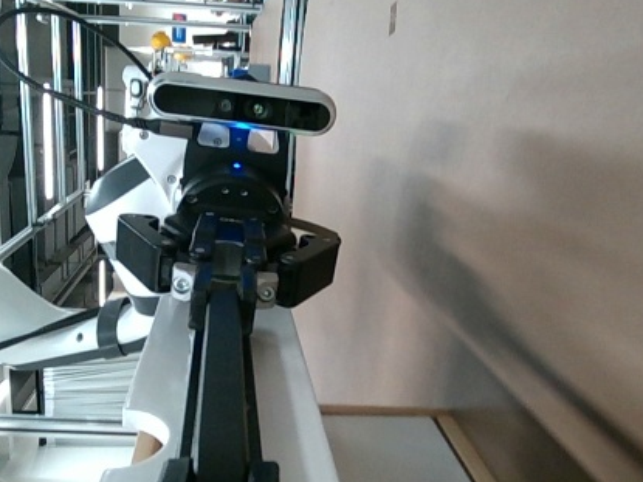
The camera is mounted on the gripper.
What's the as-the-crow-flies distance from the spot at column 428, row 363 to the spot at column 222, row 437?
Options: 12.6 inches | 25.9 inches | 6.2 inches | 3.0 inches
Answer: 12.6 inches
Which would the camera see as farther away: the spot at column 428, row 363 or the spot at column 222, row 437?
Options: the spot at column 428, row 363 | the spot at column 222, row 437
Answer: the spot at column 428, row 363
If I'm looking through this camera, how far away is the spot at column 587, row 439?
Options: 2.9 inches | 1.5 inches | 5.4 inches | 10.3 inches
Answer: 10.3 inches
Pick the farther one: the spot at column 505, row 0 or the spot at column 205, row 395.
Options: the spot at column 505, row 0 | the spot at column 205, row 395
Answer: the spot at column 505, row 0
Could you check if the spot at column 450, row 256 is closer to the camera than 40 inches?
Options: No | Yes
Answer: Yes
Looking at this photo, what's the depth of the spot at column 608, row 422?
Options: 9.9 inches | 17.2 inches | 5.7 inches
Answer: 9.9 inches
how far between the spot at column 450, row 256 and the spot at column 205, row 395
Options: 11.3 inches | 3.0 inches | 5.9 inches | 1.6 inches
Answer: 11.3 inches
